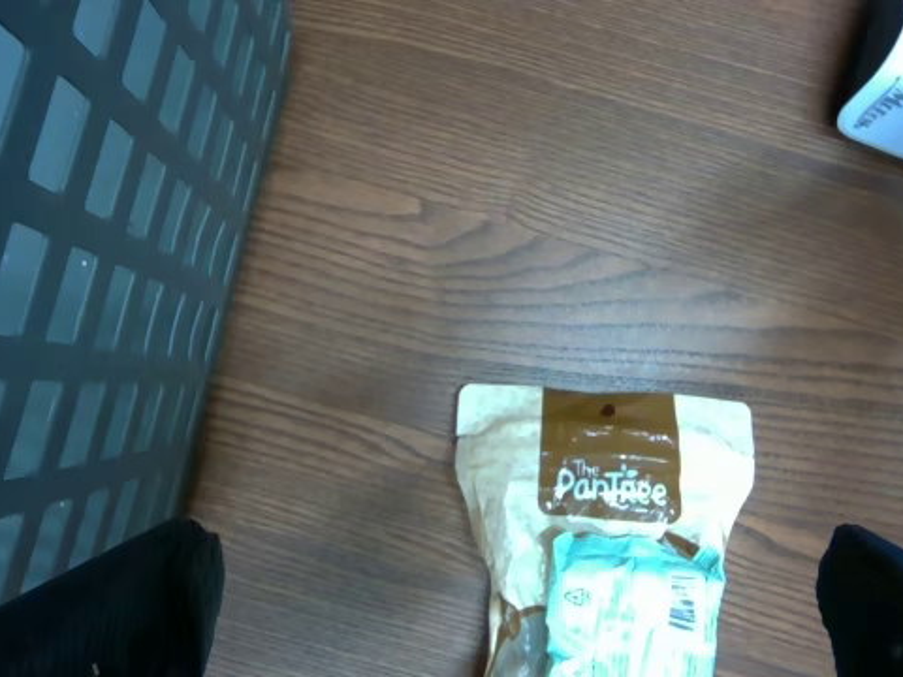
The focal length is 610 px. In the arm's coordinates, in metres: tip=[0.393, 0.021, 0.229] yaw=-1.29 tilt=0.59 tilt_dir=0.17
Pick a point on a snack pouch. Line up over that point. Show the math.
Snack pouch: at (604, 478)
Where the gripper would land: (472, 461)
Offset right in the picture ≈ 0.064 m
Offset up in the picture ≈ -0.007 m
Picture right, in the arm's axes = (cos(yaw), sin(yaw)) = (cos(-1.29), sin(-1.29)) = (0.277, -0.961)
Picture up, in the arm's axes = (-sin(yaw), cos(yaw)) = (0.961, 0.277)
Move = offset right · picture right + offset up · picture up = 0.064 · (0.277, -0.961) + (-0.007) · (0.961, 0.277) = (0.011, -0.063) m
Goal = tip + move = (0.393, 0.021) + (0.011, -0.063) = (0.404, -0.042) m
Distance to move = √(0.011² + (-0.063)²) = 0.064 m
Already lined up (within 0.02 m)? 0.064 ≥ 0.02, so no
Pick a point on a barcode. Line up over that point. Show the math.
Barcode: at (683, 614)
Where the gripper would land: (472, 461)
Offset right in the picture ≈ 0.093 m
Offset up in the picture ≈ -0.064 m
Picture right, in the arm's axes = (cos(yaw), sin(yaw)) = (cos(-1.29), sin(-1.29)) = (0.277, -0.961)
Picture up, in the arm's axes = (-sin(yaw), cos(yaw)) = (0.961, 0.277)
Move = offset right · picture right + offset up · picture up = 0.093 · (0.277, -0.961) + (-0.064) · (0.961, 0.277) = (-0.036, -0.107) m
Goal = tip + move = (0.393, 0.021) + (-0.036, -0.107) = (0.357, -0.086) m
Distance to move = √((-0.036)² + (-0.107)²) = 0.113 m
Already lined up (within 0.02 m)? 0.113 ≥ 0.02, so no
